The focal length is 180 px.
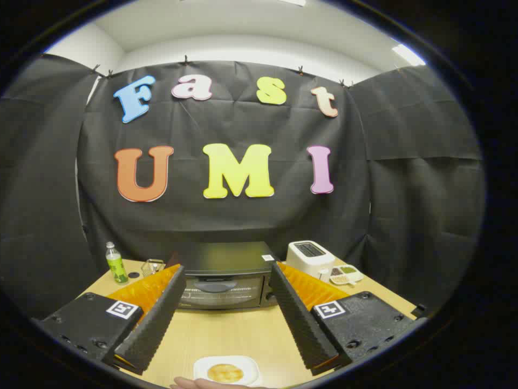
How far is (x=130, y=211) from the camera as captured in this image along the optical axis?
2.234 feet

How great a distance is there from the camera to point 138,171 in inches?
27.84

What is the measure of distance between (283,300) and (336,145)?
1077mm

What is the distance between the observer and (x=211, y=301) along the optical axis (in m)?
0.40

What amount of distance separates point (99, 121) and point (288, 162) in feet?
3.71

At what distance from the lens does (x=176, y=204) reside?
0.75 m

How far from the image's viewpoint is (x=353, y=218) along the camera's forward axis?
999mm

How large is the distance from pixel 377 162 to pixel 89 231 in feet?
5.90

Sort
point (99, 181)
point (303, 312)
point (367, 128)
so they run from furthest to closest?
point (367, 128) → point (99, 181) → point (303, 312)

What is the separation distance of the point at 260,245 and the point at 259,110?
80.6 centimetres

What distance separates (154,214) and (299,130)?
0.92m

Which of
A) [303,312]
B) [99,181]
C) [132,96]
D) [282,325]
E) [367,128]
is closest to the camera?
[303,312]

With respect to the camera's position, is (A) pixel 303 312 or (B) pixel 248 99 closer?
(A) pixel 303 312

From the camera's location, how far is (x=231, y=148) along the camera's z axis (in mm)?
853

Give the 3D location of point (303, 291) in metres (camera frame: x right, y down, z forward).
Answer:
(0.032, 0.070, 0.096)

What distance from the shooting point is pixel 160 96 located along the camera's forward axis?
0.74 meters

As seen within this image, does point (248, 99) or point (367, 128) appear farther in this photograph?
point (367, 128)

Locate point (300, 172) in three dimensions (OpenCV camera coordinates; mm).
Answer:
(223, -132, 911)

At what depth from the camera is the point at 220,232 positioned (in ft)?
2.57

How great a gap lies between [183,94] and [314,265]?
1.12 metres

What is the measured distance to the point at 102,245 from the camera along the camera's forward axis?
624 millimetres

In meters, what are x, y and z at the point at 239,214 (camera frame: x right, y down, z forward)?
(-0.089, 0.112, 0.822)

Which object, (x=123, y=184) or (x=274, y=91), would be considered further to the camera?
(x=274, y=91)
